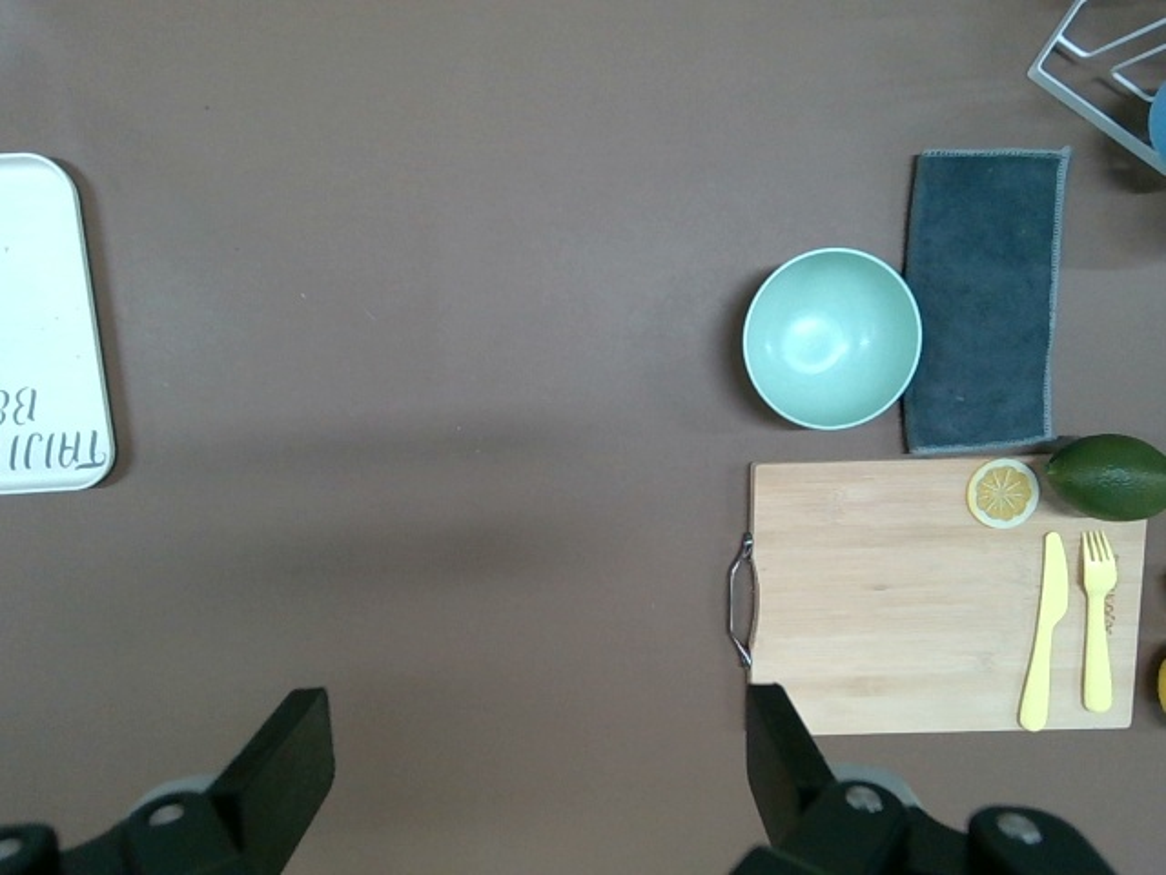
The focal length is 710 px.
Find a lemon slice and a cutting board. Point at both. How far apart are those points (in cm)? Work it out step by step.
Lemon slice: at (1002, 487), depth ≈ 57.4 cm
Cutting board: at (897, 606), depth ≈ 58.8 cm
Difference in the image plane ≈ 12.9 cm
Depth difference = 58.8 - 57.4 = 1.4 cm
Straight-line distance = √(difference in the image plane² + depth difference²) = √(12.9² + 1.4²) = 13.0 cm
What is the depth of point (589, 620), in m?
0.600
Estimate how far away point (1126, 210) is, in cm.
56.1
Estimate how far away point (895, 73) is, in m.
0.547
